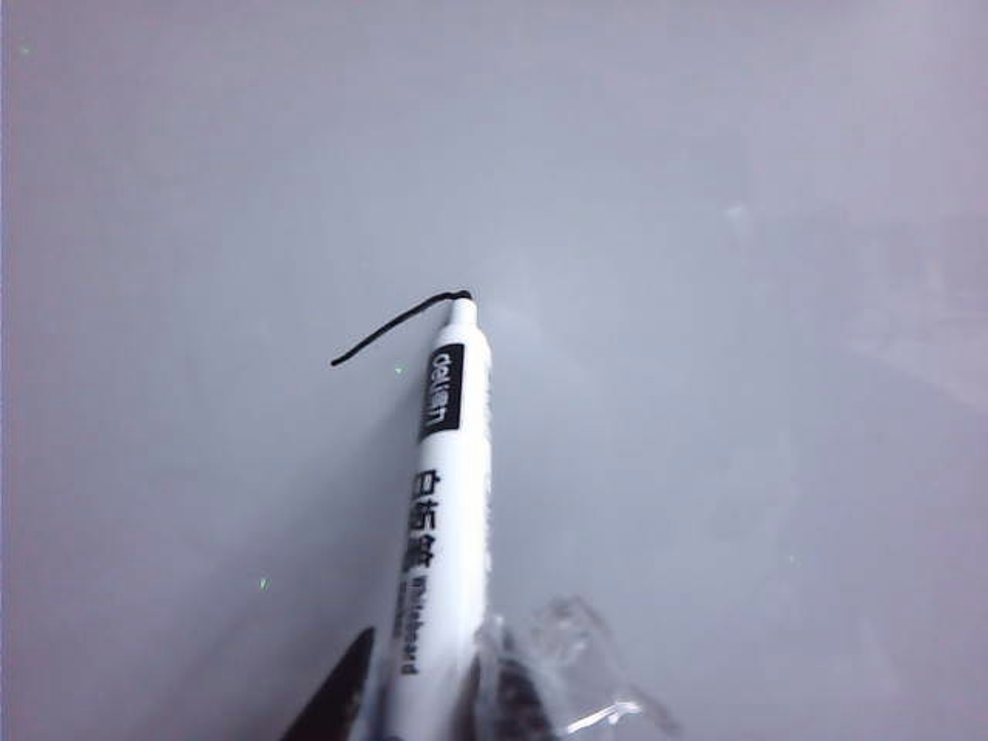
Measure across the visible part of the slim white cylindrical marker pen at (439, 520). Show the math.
Physical size ≈ 1.3 cm
Endpoints: (409, 517), (486, 526)
Size in pixels = sqrt((486 - 409)^2 + (526 - 517)^2) = 78 px
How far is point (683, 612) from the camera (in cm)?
18.9
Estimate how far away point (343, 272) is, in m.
0.20
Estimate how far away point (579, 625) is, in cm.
19.5
